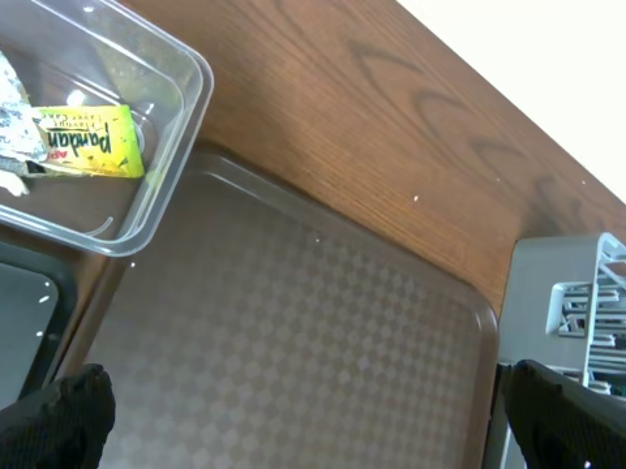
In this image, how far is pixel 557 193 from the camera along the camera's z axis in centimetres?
62.2

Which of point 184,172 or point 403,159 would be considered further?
point 403,159

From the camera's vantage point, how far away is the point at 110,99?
31.4cm

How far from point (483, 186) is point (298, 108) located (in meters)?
0.27

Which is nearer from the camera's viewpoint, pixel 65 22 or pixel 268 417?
pixel 65 22

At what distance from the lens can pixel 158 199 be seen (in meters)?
0.23

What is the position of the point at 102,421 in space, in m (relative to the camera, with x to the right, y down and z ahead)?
(-0.048, 0.042, 0.095)

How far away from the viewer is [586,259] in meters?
0.47

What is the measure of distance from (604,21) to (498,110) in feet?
0.48

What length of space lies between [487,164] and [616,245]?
17.0cm

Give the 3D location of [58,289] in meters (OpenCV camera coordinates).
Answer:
(-0.170, 0.037, 0.277)

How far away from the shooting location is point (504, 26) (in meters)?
0.49

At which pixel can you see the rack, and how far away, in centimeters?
(591,306), 43.5 centimeters

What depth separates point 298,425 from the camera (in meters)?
0.35

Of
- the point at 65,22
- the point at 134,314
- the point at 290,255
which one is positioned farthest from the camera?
the point at 290,255

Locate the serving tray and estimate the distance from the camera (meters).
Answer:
(303, 340), 0.369 meters

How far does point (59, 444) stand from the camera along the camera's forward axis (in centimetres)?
7.9

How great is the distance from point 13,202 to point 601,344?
0.64 metres

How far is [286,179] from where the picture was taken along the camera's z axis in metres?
0.39
